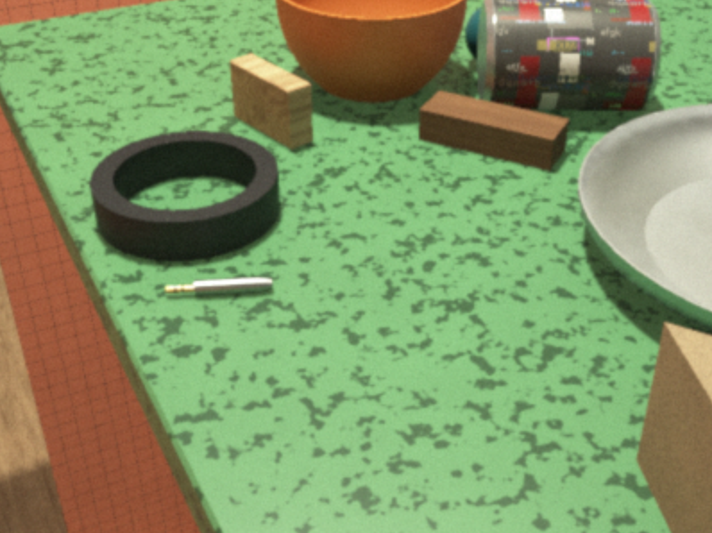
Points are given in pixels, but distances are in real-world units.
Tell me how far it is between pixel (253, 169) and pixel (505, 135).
6.0 inches
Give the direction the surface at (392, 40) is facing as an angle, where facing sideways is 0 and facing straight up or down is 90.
5 degrees
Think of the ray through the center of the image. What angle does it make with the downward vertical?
55 degrees
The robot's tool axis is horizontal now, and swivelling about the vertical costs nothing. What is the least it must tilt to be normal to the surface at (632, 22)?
56 degrees
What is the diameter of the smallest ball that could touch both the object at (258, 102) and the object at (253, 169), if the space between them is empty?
1.5 inches
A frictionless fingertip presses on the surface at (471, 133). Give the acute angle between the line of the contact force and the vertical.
90 degrees
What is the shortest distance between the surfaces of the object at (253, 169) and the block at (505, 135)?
4.2 inches
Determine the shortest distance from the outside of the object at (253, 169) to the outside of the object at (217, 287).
1.0 inches
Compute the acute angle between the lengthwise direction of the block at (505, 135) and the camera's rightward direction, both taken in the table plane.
28 degrees
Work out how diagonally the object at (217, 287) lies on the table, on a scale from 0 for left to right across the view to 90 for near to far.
5 degrees
